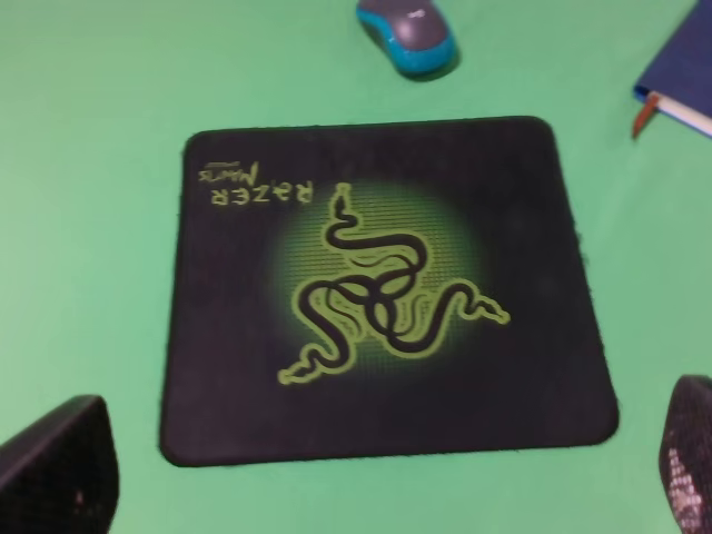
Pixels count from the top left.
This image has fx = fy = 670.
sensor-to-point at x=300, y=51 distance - 530 millimetres.
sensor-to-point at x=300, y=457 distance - 386 millimetres.
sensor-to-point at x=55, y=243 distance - 453 millimetres.
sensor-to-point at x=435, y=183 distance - 468 millimetres.
